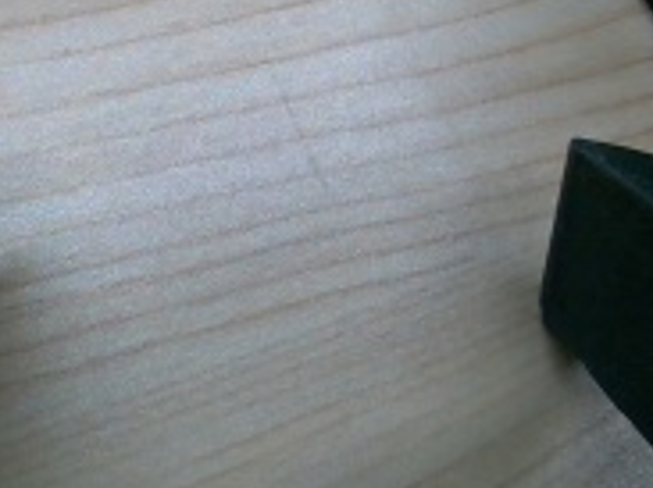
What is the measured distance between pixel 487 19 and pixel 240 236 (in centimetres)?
5.5

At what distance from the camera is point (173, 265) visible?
10.3cm

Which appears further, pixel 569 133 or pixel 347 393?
pixel 569 133

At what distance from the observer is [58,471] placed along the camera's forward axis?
0.091 metres

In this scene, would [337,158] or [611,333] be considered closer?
[611,333]

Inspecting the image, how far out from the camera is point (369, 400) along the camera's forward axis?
0.100 meters

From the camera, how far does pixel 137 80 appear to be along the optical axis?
4.44 inches

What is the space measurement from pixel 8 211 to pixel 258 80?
42 mm

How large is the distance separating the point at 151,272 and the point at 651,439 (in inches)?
2.37

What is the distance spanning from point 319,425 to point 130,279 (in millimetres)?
31

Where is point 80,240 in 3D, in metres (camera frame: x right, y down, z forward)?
(-0.034, 0.000, 0.102)

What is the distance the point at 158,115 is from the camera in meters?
0.111

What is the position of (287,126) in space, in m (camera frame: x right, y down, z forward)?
(-0.006, -0.017, 0.114)

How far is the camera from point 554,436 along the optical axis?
10.2 cm

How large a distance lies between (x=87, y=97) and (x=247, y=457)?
5.6 cm

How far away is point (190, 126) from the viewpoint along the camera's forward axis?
0.365 feet

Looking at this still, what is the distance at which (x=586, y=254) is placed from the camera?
0.090m

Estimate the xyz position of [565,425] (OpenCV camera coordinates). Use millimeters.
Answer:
(29, 22, 103)

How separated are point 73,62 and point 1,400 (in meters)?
0.051

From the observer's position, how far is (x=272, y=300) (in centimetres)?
10.3

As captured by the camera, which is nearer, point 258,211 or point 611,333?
point 611,333
